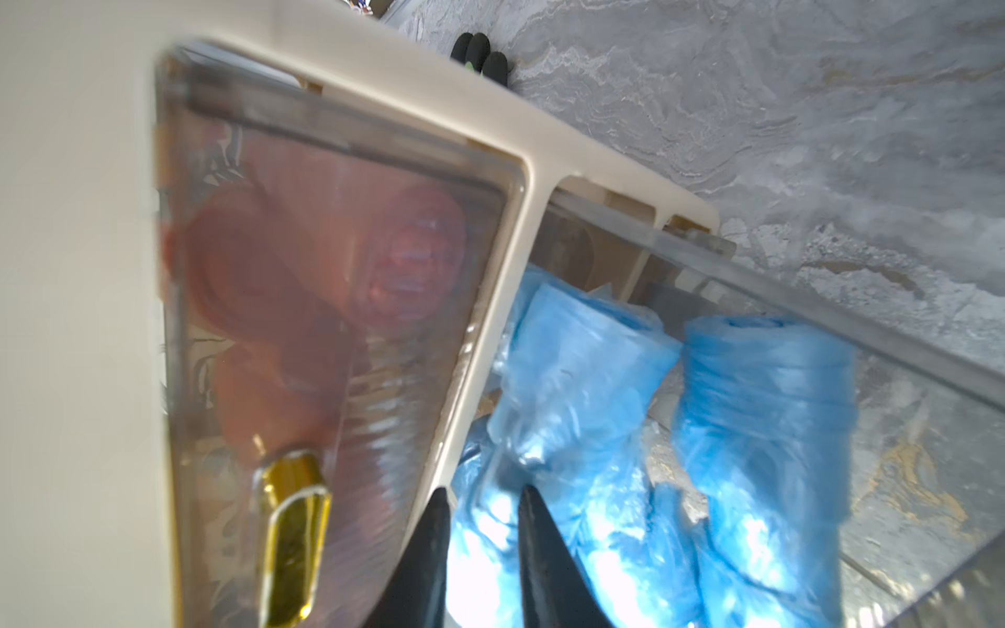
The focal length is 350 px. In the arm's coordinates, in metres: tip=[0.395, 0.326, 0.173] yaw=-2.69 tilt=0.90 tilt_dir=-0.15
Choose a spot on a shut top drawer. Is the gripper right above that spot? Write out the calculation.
Shut top drawer: pixel (348, 157)
Spot straight below the gripper: (687, 401)
Error right in the picture ~ 0.008 m, ignoring height (the point only appears left of the landing spot because of the viewpoint)
Error up in the picture ~ 0.075 m
Picture right, in the arm's axes = (cos(yaw), sin(yaw)) = (cos(-2.69), sin(-2.69)) = (-0.900, -0.436)
Picture up, in the arm's axes = (-sin(yaw), cos(yaw)) = (0.436, -0.900)
Move = error right * picture right + error up * picture up = 0.008 * (-0.900, -0.436) + 0.075 * (0.436, -0.900) = (0.025, -0.071) m
Target = tip + move = (0.395, 0.326) + (0.025, -0.071) = (0.420, 0.255) m
Distance to move = sqrt(0.025**2 + (-0.071)**2) = 0.075 m
Lined up (within 0.02 m)? 0.075 >= 0.02, so no
